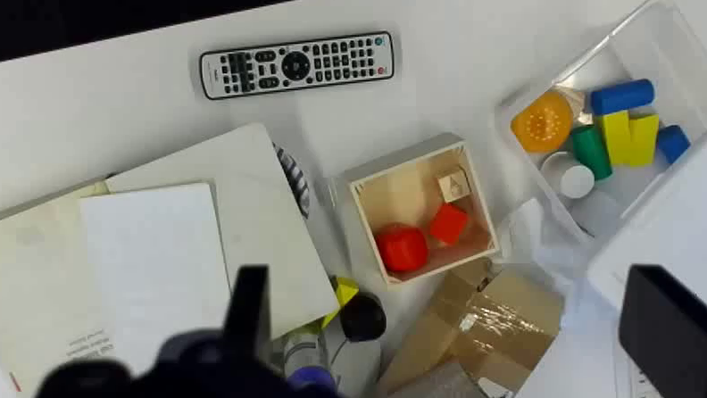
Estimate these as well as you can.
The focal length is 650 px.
Depth check: is the spot at <509, 396> in front of the spot at <664, 373> from the camera's point of view? Answer yes or no. No
In this image, is the spot at <370, 361> over 150 cm away from the camera? Answer yes or no. No
I need to know which is nearer the camera, the spot at <471, 154> or the spot at <694, 360>. spot at <694, 360>
